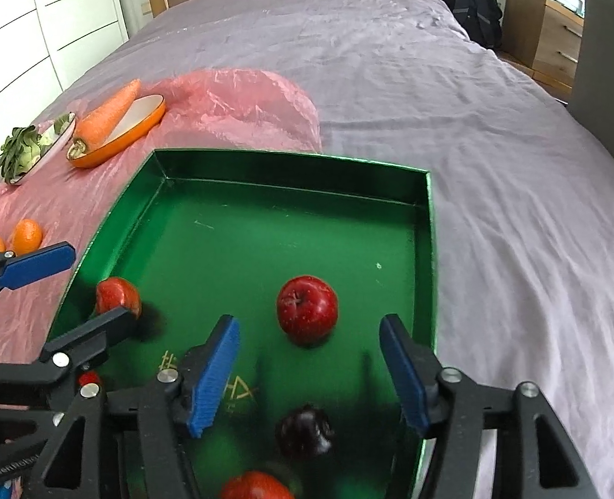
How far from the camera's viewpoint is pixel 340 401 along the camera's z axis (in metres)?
0.129

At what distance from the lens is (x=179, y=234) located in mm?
194

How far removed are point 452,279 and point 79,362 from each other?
203 millimetres

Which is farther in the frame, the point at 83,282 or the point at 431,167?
the point at 431,167

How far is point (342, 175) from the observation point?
194 mm

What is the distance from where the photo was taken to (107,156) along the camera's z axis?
10.88 inches

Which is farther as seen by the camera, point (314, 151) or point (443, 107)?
point (443, 107)

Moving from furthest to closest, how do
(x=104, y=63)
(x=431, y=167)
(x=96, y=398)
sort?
(x=104, y=63) > (x=431, y=167) > (x=96, y=398)

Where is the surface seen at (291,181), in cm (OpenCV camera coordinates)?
(-1.1, -5.0, 20.6)

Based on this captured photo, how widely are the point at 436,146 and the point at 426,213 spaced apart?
0.391ft

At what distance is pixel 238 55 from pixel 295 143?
1.237 ft

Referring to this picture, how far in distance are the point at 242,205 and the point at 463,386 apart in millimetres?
181

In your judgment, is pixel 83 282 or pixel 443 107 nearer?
pixel 83 282

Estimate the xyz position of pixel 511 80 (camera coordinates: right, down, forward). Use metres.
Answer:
(0.386, -0.318, 0.363)

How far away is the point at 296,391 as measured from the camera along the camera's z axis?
133 millimetres

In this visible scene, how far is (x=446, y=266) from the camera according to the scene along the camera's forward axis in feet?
0.549

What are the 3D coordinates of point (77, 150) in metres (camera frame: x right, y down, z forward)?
(-0.305, -0.129, 0.270)

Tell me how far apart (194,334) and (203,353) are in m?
0.069

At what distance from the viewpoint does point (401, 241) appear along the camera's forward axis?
18.0 centimetres

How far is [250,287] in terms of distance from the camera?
0.550 ft

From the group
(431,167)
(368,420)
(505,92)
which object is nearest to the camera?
(368,420)

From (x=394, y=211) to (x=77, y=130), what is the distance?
0.408 metres

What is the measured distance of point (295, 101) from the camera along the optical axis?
0.266 m
